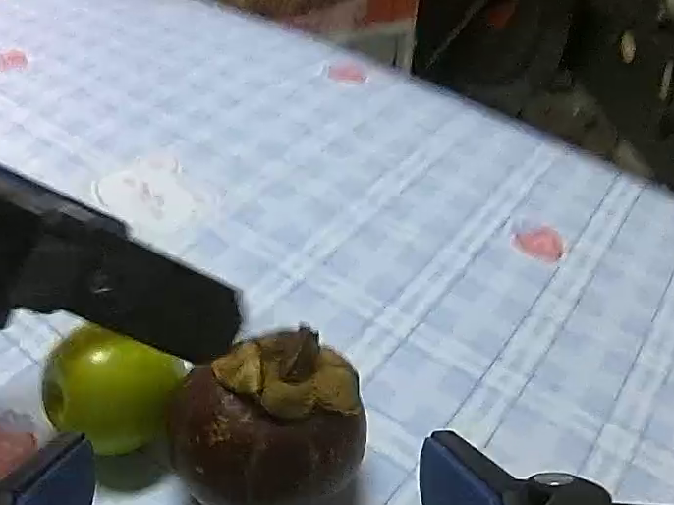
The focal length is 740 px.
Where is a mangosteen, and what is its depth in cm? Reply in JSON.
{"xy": [266, 428], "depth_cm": 17.7}
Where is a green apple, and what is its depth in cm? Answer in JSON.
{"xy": [108, 388], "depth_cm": 20.0}
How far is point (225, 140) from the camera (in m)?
0.360
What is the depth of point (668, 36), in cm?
66.2
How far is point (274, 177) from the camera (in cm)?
33.9
